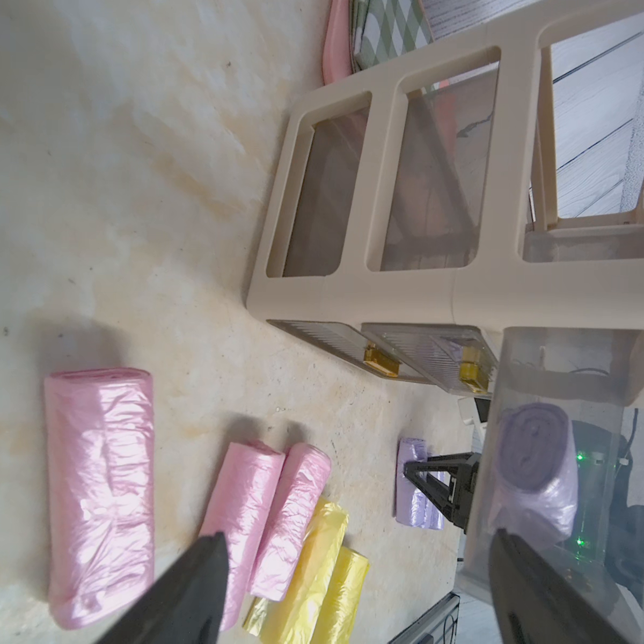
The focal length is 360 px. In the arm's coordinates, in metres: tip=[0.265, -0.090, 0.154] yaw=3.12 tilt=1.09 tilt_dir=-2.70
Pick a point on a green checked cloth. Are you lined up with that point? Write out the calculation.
Green checked cloth: at (388, 23)
Spot straight below the gripper: (116, 457)
Error right in the picture ≈ 0.260 m
Error up in the picture ≈ 0.325 m
Picture right, in the arm's axes = (cos(yaw), sin(yaw)) = (cos(3.12), sin(3.12)) = (-1.000, 0.022)
Picture up, in the arm's axes = (-sin(yaw), cos(yaw)) = (-0.022, -1.000)
Move = error right × picture right + error up × picture up = 0.260 × (-1.000, 0.022) + 0.325 × (-0.022, -1.000) = (-0.267, -0.319) m
New position = tip + move = (0.265, -0.090) + (-0.267, -0.319) = (-0.002, -0.409) m
Distance to move = √((-0.267)² + (-0.319)²) = 0.416 m
Lined up (within 0.02 m)? 0.416 ≥ 0.02, so no
